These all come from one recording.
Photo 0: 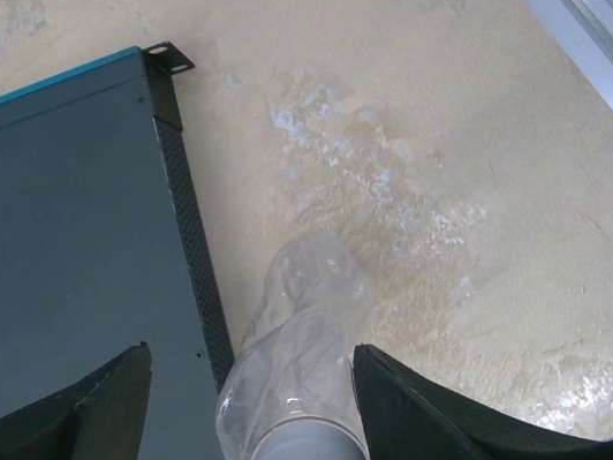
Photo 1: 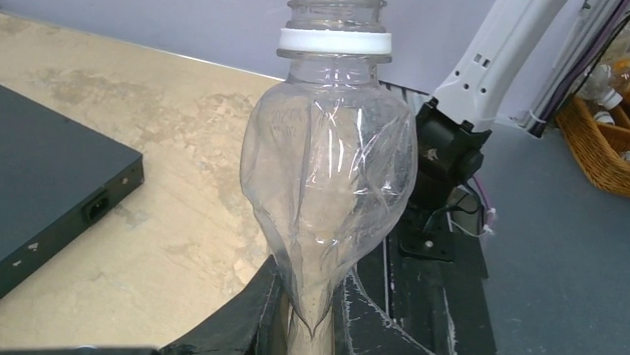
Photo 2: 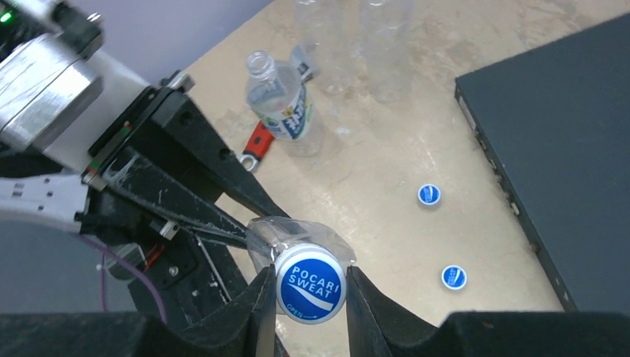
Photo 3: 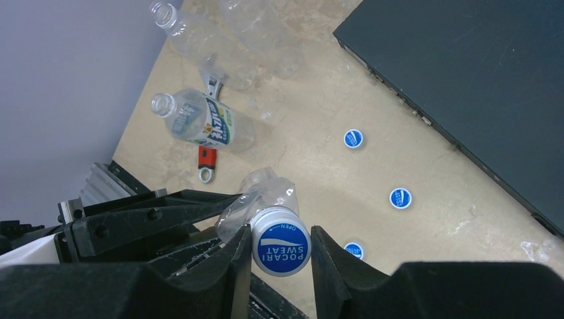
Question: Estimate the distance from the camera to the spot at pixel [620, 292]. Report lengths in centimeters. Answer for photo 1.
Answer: It's about 53.9 cm away.

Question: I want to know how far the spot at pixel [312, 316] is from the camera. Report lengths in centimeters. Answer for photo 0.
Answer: It's roughly 30.2 cm from the lens.

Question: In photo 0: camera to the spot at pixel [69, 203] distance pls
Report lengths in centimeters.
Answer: Its depth is about 29.8 cm.

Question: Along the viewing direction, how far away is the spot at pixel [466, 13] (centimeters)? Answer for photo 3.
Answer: The spot at pixel [466, 13] sits about 36.6 cm away.

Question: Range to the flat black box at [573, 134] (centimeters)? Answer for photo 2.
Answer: About 42.5 cm.

